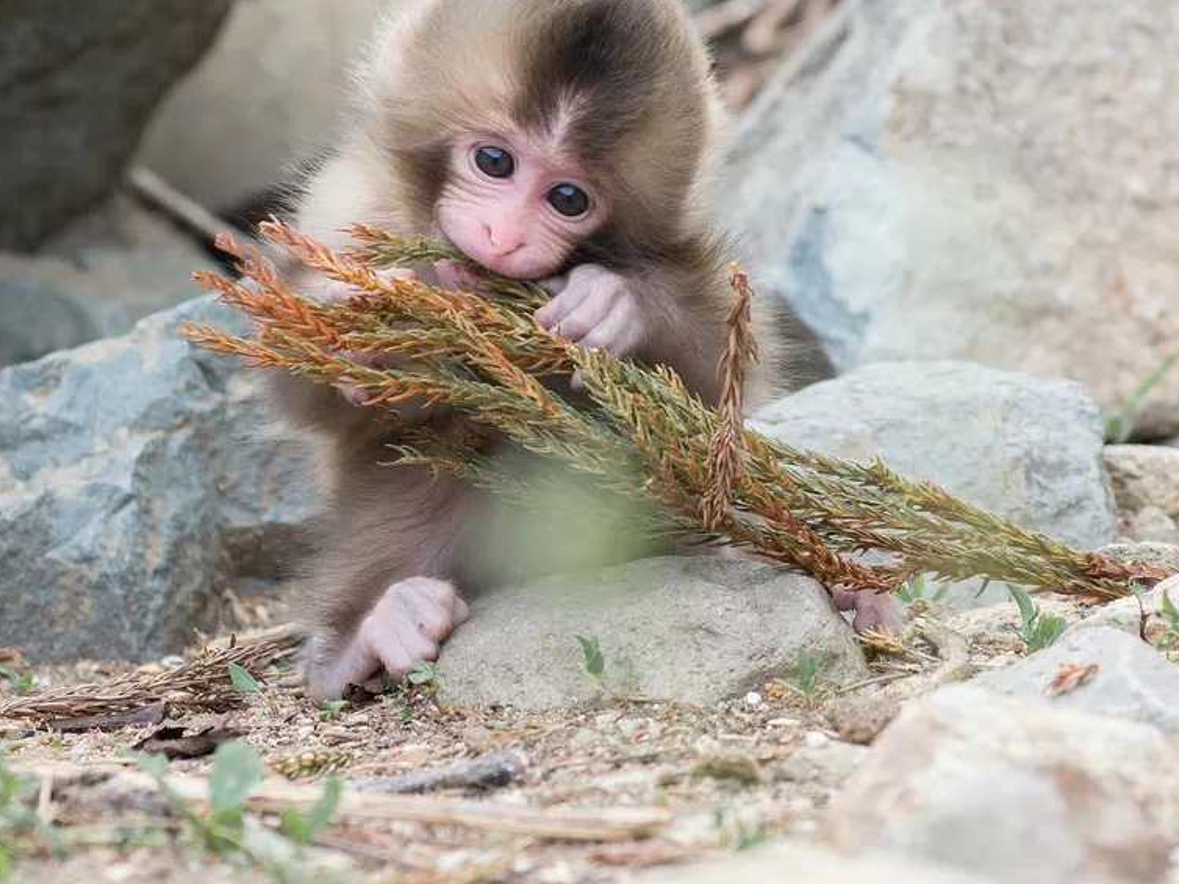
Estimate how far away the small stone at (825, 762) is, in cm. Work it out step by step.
Edge pixels: (782, 760), (861, 760)
Physical size ~ 11.4 cm
Size in the image = 861 - 782 = 79 px
Focal length ~ 2120 px
Distance = focal length * physical size / size in the image = 2120 * 11.4 / 79 = 305.9 cm
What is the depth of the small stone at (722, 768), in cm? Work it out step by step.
Edge pixels: (694, 762), (762, 774)
Physical size ~ 10.0 cm
Size in the image = sqrt((762 - 694)**2 + (774 - 762)**2) = 69 px
Distance = focal length * physical size / size in the image = 2120 * 10.0 / 69 = 307.2 cm
